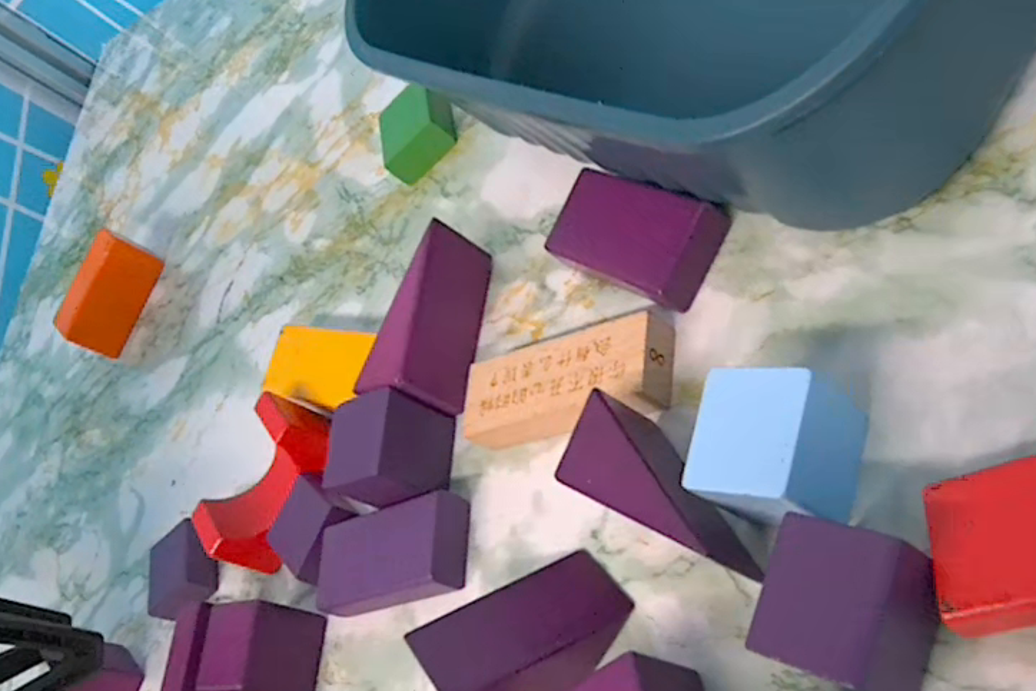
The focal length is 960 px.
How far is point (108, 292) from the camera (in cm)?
50.9
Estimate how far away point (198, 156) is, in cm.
54.0
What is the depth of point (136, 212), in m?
0.577
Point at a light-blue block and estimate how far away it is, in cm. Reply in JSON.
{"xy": [780, 429], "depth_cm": 22.0}
